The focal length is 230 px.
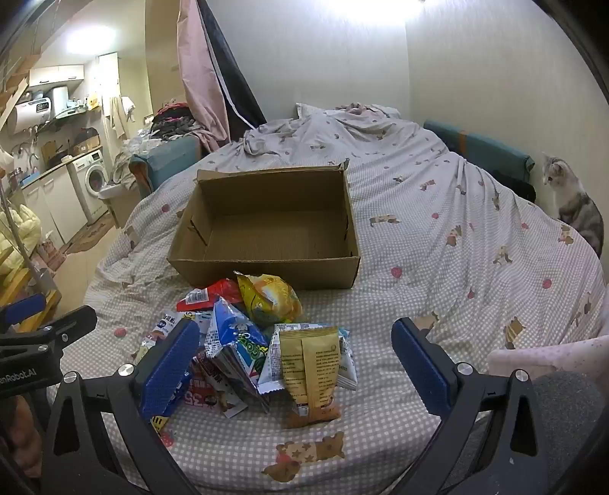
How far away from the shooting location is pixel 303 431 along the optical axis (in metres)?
0.18

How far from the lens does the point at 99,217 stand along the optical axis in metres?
2.10

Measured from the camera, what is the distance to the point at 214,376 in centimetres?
21.4

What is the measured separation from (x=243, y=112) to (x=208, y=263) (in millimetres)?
1361

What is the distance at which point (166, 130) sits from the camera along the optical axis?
879 mm

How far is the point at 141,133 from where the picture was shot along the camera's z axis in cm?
91.0

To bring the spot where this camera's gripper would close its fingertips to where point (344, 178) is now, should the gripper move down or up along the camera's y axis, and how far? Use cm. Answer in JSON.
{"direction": "up", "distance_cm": 16.4}

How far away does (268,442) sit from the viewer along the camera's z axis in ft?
0.56

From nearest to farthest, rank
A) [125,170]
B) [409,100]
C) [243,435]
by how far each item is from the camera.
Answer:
1. [243,435]
2. [125,170]
3. [409,100]

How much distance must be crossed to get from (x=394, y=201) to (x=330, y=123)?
3.040ft

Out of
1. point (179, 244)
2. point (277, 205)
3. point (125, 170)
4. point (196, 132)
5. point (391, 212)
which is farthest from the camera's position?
point (196, 132)

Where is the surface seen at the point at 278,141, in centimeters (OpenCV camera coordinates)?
(-8.8, -61.0, 117.9)

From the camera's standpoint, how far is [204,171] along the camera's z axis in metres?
0.45

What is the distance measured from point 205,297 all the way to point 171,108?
1206 millimetres

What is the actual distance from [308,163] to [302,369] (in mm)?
879

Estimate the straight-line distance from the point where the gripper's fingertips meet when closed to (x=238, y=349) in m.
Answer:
0.09

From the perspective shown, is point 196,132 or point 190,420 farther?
point 196,132

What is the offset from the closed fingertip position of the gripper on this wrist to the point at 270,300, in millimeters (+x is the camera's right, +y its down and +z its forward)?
(-27, 14, 117)

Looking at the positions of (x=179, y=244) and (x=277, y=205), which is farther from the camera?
(x=277, y=205)

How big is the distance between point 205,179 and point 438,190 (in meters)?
0.59

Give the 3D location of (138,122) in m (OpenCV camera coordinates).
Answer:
(-2.246, -1.883, 2.415)

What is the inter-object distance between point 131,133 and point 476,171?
11.650 feet

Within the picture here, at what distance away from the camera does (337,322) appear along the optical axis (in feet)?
1.00

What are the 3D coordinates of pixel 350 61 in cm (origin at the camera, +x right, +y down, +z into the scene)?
(41.8, -144.3, 129.1)

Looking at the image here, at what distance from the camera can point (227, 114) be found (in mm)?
1175

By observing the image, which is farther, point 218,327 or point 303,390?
point 218,327

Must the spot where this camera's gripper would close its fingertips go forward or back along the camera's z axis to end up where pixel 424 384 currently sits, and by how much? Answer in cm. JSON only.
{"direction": "back", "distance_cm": 6.0}
